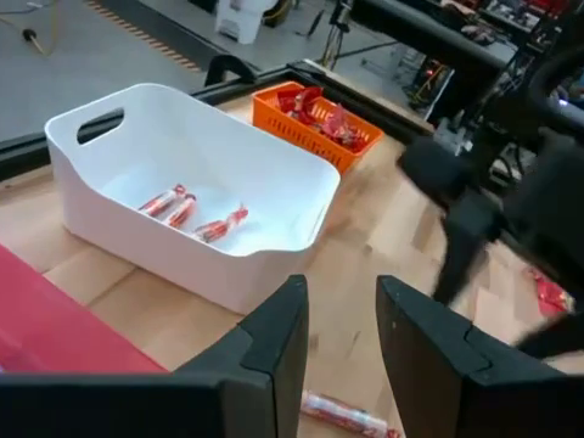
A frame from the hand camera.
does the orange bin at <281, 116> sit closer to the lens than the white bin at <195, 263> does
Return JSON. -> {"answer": false}
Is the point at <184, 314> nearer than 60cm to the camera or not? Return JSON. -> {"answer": true}
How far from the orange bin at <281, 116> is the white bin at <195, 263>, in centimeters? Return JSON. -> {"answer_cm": 25.1}
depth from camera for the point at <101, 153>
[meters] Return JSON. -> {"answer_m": 0.330}
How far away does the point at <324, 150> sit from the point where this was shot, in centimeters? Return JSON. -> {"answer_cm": 46.1}
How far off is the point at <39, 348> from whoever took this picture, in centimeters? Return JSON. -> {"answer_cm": 22.9}
